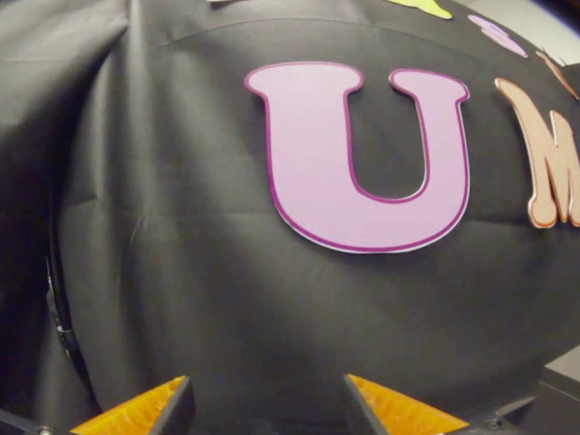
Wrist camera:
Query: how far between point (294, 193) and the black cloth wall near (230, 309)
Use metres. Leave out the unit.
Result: 0.180
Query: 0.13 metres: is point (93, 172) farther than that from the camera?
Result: Yes
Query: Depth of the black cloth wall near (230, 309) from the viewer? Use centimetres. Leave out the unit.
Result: 33.1
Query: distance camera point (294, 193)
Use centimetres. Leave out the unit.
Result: 34.4
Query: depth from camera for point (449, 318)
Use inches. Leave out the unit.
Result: 13.1
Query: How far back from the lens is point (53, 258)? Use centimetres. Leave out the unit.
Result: 26.4
